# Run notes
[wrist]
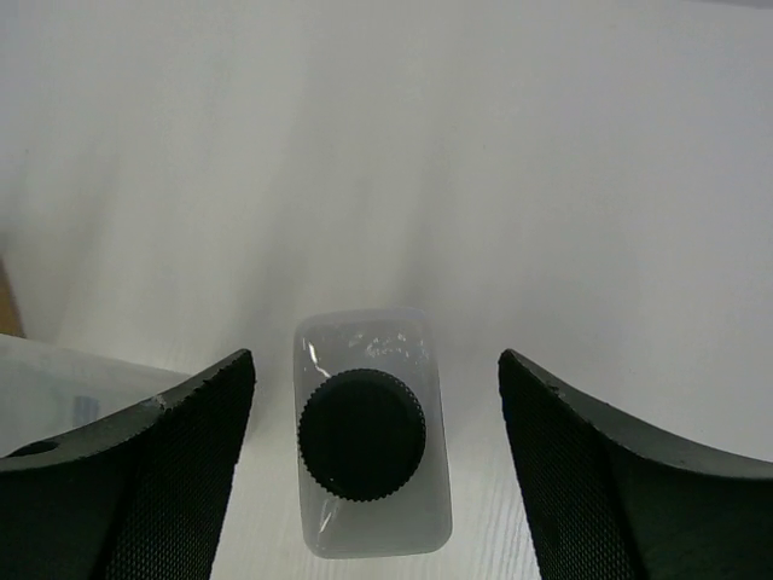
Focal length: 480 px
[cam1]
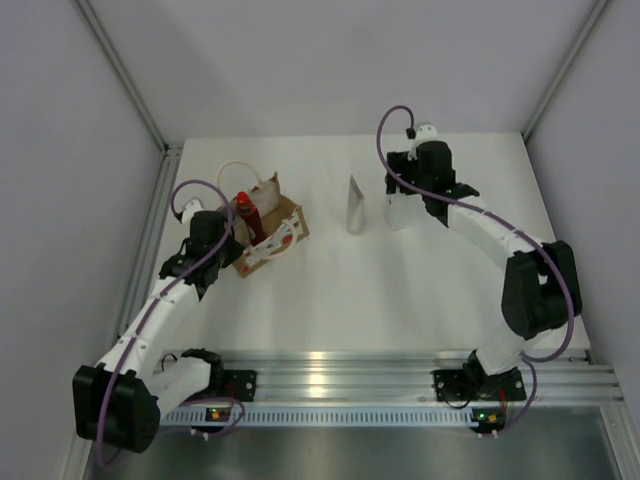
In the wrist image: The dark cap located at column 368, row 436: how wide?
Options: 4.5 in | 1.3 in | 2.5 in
1.3 in
